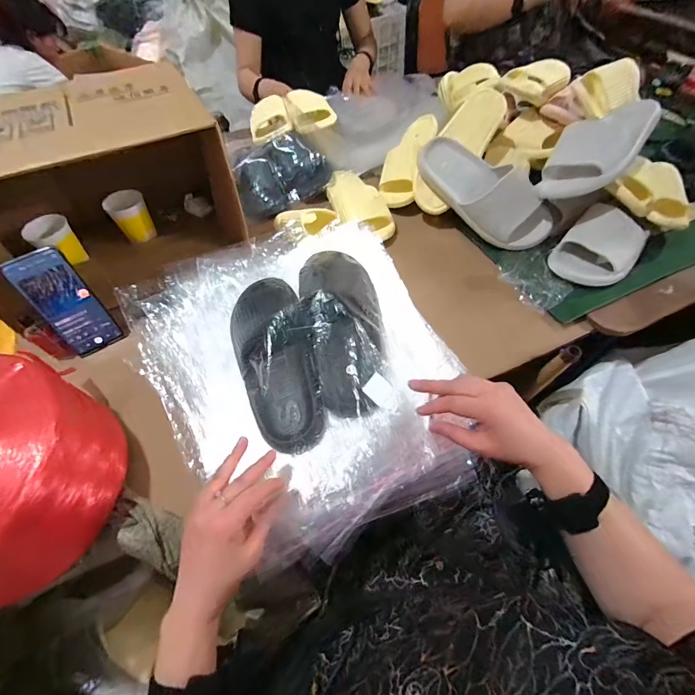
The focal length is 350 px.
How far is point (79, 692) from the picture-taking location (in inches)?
19.77

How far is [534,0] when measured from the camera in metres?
1.020

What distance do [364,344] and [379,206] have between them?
39.3cm

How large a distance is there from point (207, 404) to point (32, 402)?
7.18 inches

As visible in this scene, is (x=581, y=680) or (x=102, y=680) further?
(x=102, y=680)

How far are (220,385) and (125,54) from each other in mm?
2584

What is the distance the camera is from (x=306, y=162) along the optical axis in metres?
0.755

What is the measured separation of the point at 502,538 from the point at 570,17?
1616mm

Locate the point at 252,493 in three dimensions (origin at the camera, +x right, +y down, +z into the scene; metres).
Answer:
(-0.100, 0.154, 0.374)

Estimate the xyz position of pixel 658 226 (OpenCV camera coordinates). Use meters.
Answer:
(0.567, -0.221, 0.646)

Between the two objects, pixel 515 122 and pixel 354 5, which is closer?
pixel 515 122

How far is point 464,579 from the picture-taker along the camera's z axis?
0.404m

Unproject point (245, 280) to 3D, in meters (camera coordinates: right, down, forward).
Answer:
(-0.171, -0.112, 0.594)

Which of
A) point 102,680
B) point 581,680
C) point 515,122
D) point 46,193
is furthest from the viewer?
point 515,122

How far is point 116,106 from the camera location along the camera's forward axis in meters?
0.532

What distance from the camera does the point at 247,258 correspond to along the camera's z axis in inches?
24.70

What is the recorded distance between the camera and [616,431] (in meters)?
0.612

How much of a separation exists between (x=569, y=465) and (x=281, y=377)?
1.113 feet

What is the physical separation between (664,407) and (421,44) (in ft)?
5.727

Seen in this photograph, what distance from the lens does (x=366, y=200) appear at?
2.297 feet

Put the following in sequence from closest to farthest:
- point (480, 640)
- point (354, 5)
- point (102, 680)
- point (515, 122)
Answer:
point (480, 640) → point (102, 680) → point (515, 122) → point (354, 5)

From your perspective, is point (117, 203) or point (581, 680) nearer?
point (581, 680)

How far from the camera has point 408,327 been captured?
21.26 inches
